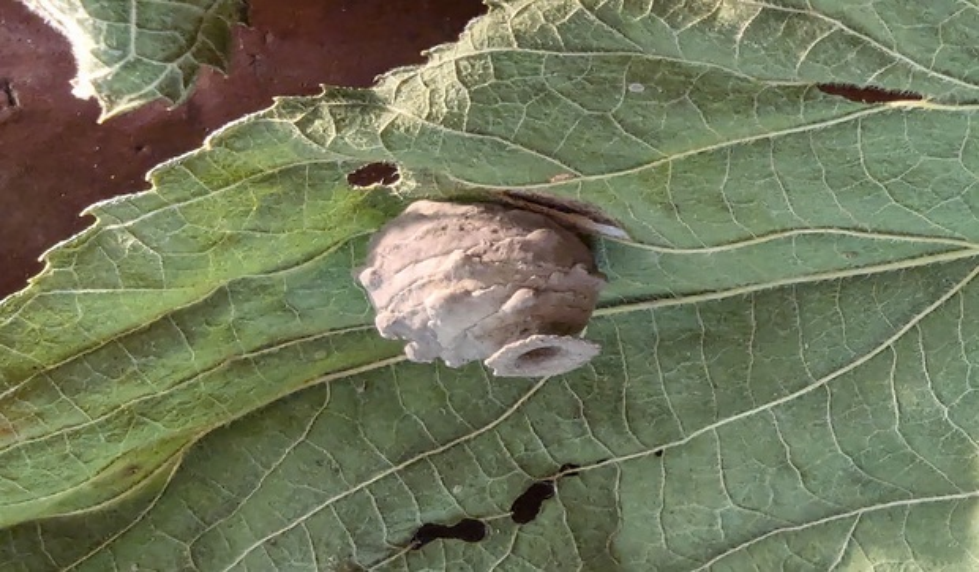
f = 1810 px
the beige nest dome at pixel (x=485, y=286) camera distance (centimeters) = 10.4
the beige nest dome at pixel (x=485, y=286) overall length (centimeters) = 1.3
